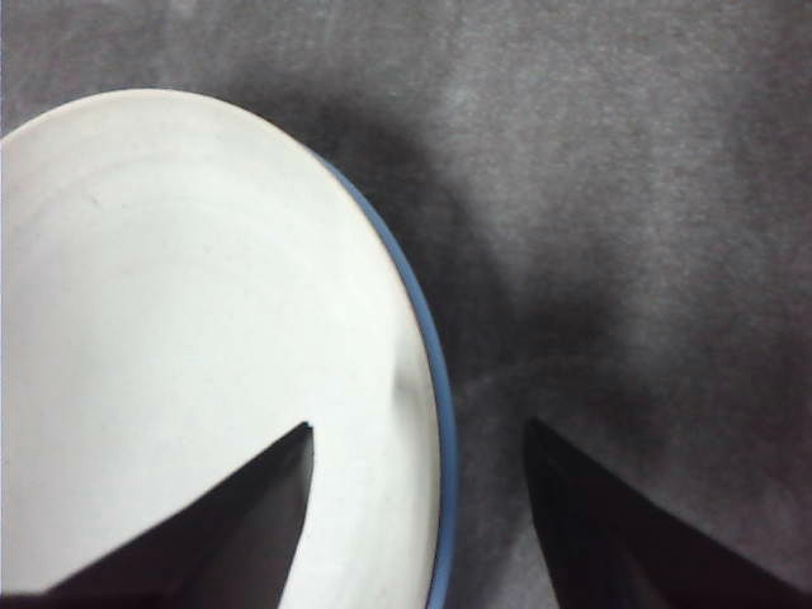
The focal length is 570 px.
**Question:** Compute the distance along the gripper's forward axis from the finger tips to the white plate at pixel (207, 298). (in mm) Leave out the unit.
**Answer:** 60

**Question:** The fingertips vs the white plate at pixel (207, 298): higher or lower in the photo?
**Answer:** lower

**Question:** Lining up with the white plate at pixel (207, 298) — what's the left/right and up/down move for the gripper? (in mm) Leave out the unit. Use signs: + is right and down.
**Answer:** -65, -10

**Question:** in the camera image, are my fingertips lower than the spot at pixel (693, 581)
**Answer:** no

